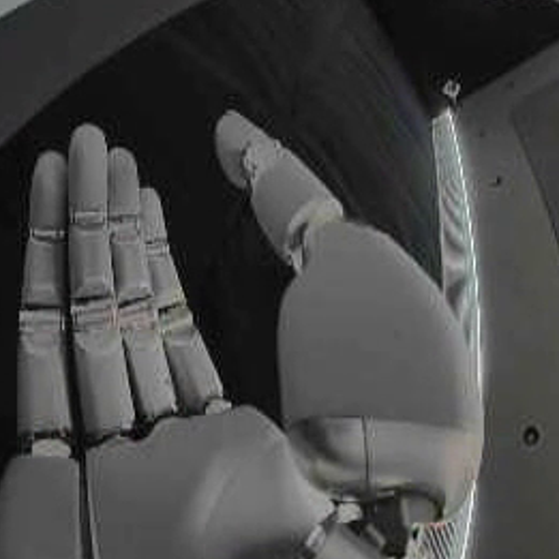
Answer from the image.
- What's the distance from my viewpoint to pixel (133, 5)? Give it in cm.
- about 21.9 centimeters
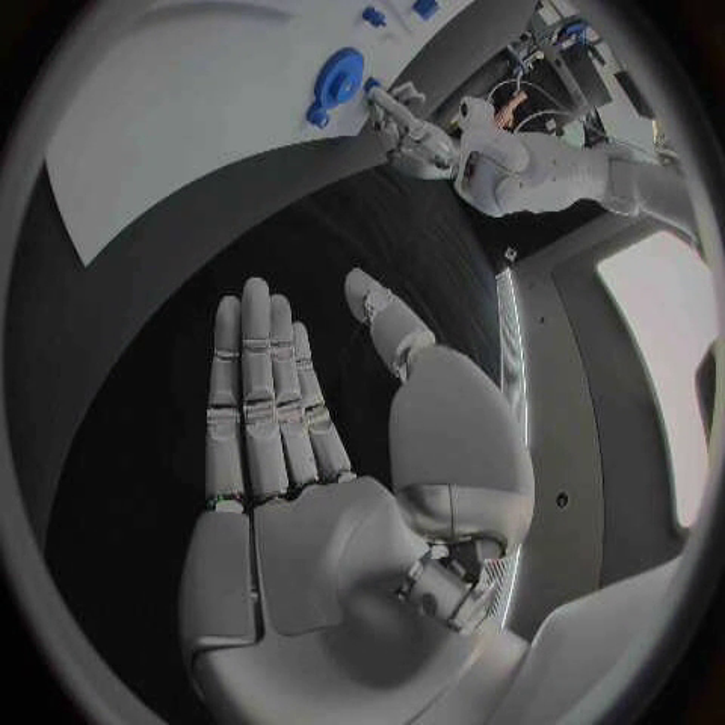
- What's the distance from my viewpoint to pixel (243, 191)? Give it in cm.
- about 19.0 centimeters
